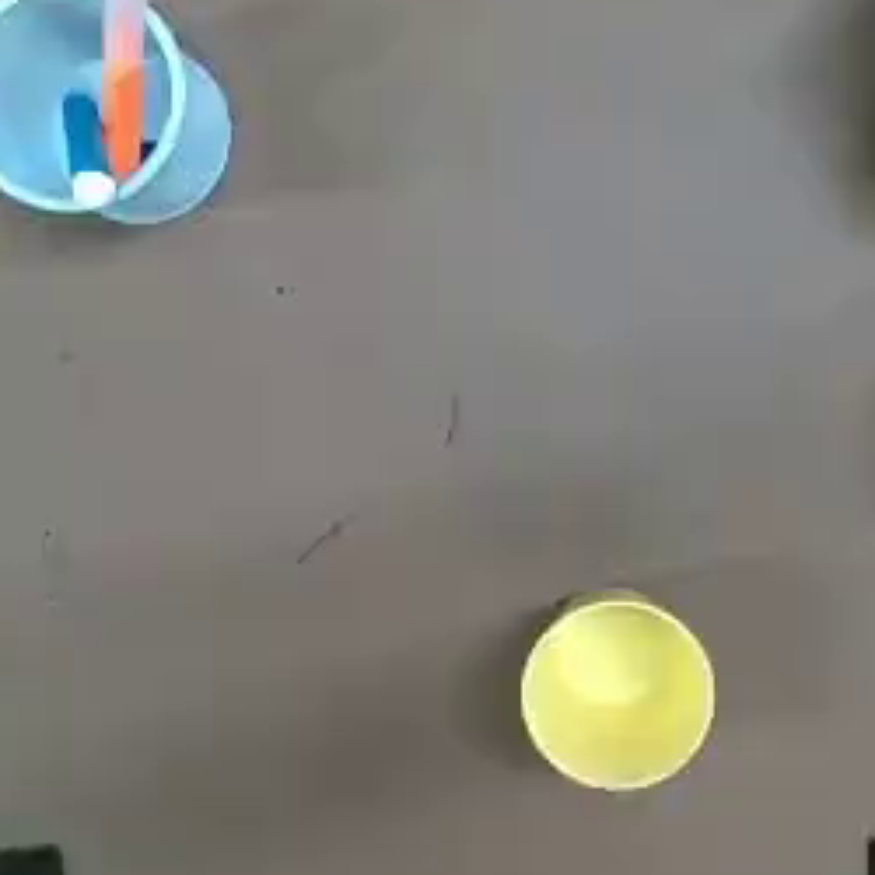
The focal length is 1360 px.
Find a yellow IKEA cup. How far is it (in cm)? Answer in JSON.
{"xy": [614, 691], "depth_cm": 58.1}
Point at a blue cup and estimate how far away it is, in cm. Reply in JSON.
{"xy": [33, 43], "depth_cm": 53.9}
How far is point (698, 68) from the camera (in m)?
0.61
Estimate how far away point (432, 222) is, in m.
0.61
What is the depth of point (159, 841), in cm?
62.4
